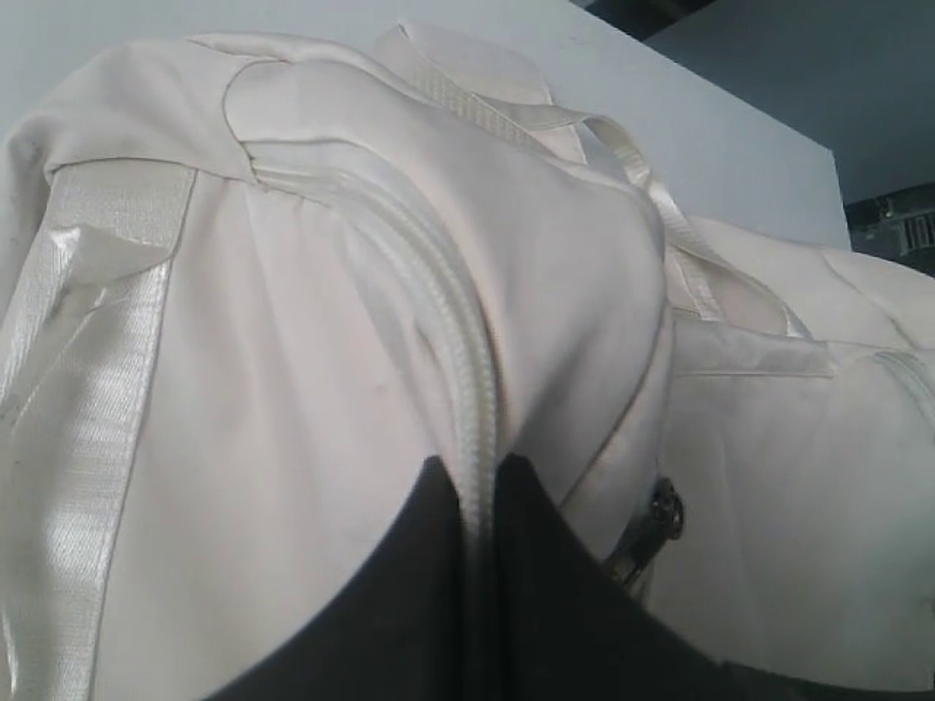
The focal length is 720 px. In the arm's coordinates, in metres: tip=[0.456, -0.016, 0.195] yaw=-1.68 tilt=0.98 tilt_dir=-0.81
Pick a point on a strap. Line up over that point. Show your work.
Strap: at (79, 332)
Going straight down, the gripper lands at: (122, 535)
Offset right in the image ≈ -0.019 m
Offset up in the image ≈ 0.064 m
Image right, in the arm's axes = (cos(yaw), sin(yaw)) = (cos(-1.68), sin(-1.68)) = (-0.109, -0.994)
Image up, in the arm's axes = (-sin(yaw), cos(yaw)) = (0.994, -0.109)
Move = offset right × image right + offset up × image up = -0.019 × (-0.109, -0.994) + 0.064 × (0.994, -0.109) = (0.066, 0.012) m
New position = tip + move = (0.456, -0.016) + (0.066, 0.012) = (0.522, -0.004) m
Distance to move = √(0.066² + 0.012²) = 0.067 m
Lined up already (within 0.02 m)? 0.067 ≥ 0.02, so no
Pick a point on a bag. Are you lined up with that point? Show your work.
Bag: at (209, 376)
Going straight down, the gripper lands at: (122, 535)
Offset right in the image ≈ 0.019 m
Offset up in the image ≈ 0.053 m
Image right, in the arm's axes = (cos(yaw), sin(yaw)) = (cos(-1.68), sin(-1.68)) = (-0.109, -0.994)
Image up, in the arm's axes = (-sin(yaw), cos(yaw)) = (0.994, -0.109)
Move = offset right × image right + offset up × image up = 0.019 × (-0.109, -0.994) + 0.053 × (0.994, -0.109) = (0.051, -0.025) m
New position = tip + move = (0.456, -0.016) + (0.051, -0.025) = (0.507, -0.041) m
Distance to move = √(0.051² + (-0.025)²) = 0.057 m
Lined up (within 0.02 m)? 0.057 ≥ 0.02, so no
